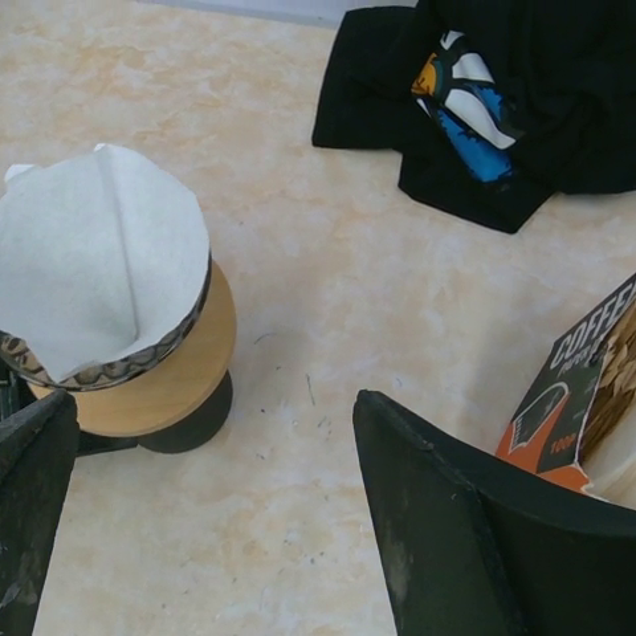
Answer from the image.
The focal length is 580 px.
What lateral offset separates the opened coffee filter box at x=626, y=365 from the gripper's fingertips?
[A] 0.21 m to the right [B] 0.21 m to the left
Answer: [A]
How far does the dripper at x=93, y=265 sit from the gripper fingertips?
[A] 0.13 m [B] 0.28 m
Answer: [A]
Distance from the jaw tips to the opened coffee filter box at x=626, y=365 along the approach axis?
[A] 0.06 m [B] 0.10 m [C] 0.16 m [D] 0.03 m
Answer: [B]
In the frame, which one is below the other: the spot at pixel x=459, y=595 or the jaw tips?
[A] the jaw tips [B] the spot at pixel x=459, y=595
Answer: [B]
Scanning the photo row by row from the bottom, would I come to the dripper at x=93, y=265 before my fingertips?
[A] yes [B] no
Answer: [B]
